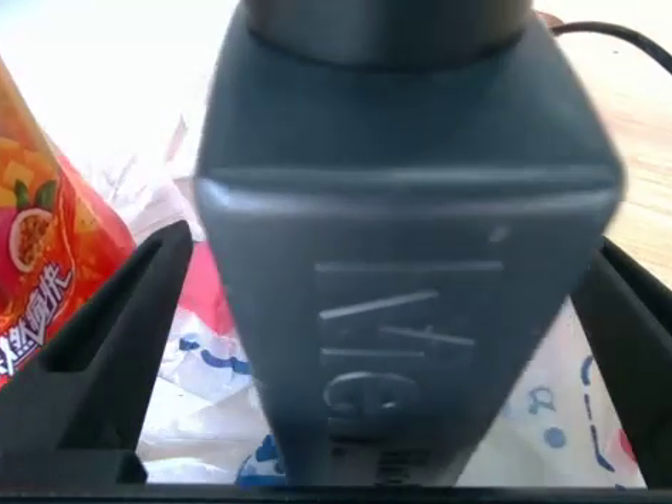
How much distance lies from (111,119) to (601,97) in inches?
8.61

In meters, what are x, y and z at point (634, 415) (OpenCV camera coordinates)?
(0.057, 0.031, 0.087)

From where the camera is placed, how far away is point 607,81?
0.716 ft

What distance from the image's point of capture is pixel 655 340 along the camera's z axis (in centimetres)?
8.2

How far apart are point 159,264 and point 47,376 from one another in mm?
33

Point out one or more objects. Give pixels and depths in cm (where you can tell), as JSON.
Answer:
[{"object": "dark grey bottle", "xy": [407, 182]}, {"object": "shopping bag", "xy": [556, 409], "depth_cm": 11.8}]

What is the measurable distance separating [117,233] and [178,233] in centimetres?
3.7

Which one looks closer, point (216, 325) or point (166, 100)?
point (216, 325)

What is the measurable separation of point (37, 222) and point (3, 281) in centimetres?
1.5

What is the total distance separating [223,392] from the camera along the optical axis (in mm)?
116

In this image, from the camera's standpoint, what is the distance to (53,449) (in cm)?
6.2

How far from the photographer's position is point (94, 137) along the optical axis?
192 millimetres

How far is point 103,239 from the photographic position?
0.415ft

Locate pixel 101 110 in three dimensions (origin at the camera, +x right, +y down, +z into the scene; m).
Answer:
(-0.103, -0.062, 0.203)

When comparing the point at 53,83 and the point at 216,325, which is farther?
the point at 53,83

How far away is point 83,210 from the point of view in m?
0.119

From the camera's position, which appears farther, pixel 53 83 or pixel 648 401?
pixel 53 83

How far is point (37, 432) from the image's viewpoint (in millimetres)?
64
